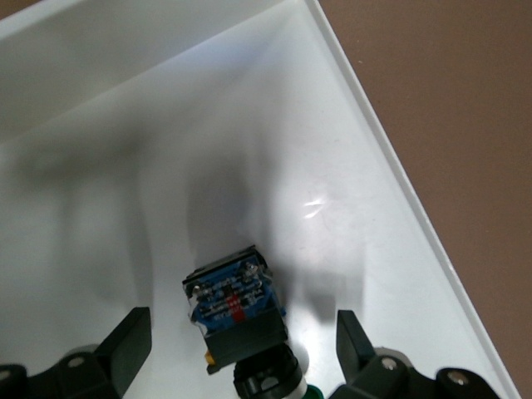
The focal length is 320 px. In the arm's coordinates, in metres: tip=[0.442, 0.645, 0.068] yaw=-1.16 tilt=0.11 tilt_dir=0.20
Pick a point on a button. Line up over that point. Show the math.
Button: pixel (237, 312)
Spot straight below the gripper: (246, 317)
Gap right in the image ~ -0.003 m
Gap up in the image ~ 0.014 m
Image right, in the arm's axes = (cos(yaw), sin(yaw)) = (cos(-1.16), sin(-1.16)) = (0.399, -0.917)
Image up, in the arm's axes = (-sin(yaw), cos(yaw)) = (0.917, 0.399)
Move = gap right * image right + gap up * image up = -0.003 * (0.399, -0.917) + 0.014 * (0.917, 0.399) = (0.012, 0.008) m
Goal = tip + move = (0.442, 0.645) + (0.012, 0.008) = (0.454, 0.653) m
Length of the move = sqrt(0.012**2 + 0.008**2) = 0.014 m
Lined up already (within 0.02 m)? 0.014 < 0.02, so yes
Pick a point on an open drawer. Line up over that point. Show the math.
Open drawer: pixel (125, 191)
Spot straight below the gripper: (246, 317)
Gap right in the image ~ -0.059 m
Gap up in the image ~ 0.065 m
Image right, in the arm's axes = (cos(yaw), sin(yaw)) = (cos(-1.16), sin(-1.16)) = (0.399, -0.917)
Image up, in the arm's axes = (-sin(yaw), cos(yaw)) = (0.917, 0.399)
Move = gap right * image right + gap up * image up = -0.059 * (0.399, -0.917) + 0.065 * (0.917, 0.399) = (0.036, 0.080) m
Goal = tip + move = (0.442, 0.645) + (0.036, 0.080) = (0.478, 0.725) m
Length of the move = sqrt(0.036**2 + 0.080**2) = 0.088 m
Lined up already (within 0.02 m)? 0.088 >= 0.02, so no
